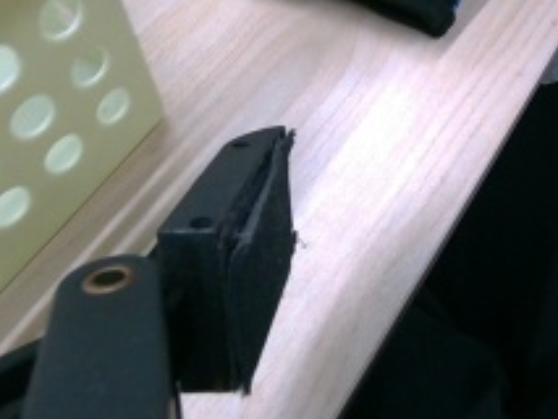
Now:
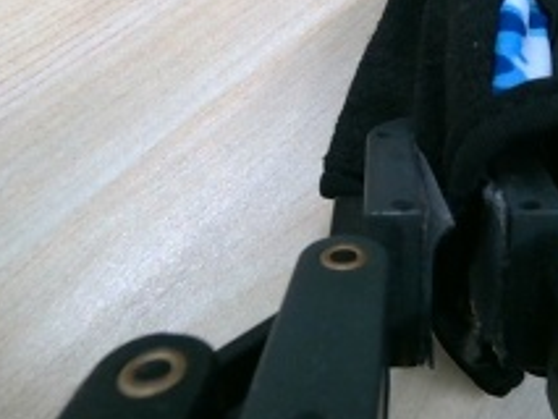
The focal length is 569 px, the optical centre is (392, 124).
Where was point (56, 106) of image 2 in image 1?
out of view
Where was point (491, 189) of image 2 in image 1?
on the gripper
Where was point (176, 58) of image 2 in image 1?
out of view
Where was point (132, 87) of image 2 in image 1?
out of view
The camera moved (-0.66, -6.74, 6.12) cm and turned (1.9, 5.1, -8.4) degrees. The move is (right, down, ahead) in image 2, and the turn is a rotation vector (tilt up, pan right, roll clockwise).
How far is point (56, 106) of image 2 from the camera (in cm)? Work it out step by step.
Same point in image 1: out of view, so can't triangulate
Estimated depth ≈ 12.9 cm
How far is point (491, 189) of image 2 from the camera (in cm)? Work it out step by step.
Same point in image 1: it moves with the camera, so can't triangulate
Estimated depth ≈ 7.8 cm
